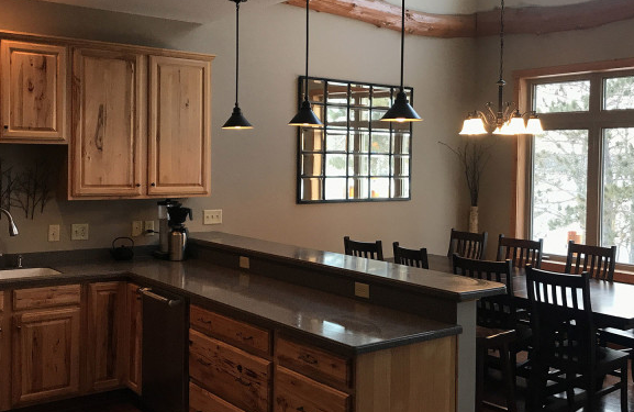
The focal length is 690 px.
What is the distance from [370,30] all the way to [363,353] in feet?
13.6

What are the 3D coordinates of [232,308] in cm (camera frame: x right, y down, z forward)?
(-40, 48, 330)

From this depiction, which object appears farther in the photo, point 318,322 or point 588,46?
point 588,46

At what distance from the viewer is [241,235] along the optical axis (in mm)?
5281

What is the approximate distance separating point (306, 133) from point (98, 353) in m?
2.40

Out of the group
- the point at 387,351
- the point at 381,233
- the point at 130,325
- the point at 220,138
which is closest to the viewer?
the point at 387,351

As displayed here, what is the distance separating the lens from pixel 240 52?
17.6ft

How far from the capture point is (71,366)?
14.0 ft

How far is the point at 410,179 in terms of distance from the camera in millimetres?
6467

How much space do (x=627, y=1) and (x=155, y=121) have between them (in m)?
3.96

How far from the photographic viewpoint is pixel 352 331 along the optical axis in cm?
278

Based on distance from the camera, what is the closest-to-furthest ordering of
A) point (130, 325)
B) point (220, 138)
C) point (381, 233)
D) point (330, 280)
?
point (330, 280) < point (130, 325) < point (220, 138) < point (381, 233)

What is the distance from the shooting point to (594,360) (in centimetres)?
386

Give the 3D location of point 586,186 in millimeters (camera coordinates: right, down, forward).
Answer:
(2442, -178, 6130)

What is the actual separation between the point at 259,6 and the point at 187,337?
216 centimetres

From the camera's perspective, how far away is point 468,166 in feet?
22.6

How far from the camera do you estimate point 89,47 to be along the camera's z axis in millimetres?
4411

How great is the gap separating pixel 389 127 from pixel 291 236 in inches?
55.5

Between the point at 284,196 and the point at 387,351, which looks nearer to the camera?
the point at 387,351

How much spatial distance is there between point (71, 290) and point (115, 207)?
2.71ft

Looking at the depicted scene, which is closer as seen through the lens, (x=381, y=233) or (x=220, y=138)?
(x=220, y=138)

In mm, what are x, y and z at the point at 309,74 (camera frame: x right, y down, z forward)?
(-63, -1096, 5712)

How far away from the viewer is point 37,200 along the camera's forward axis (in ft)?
15.1
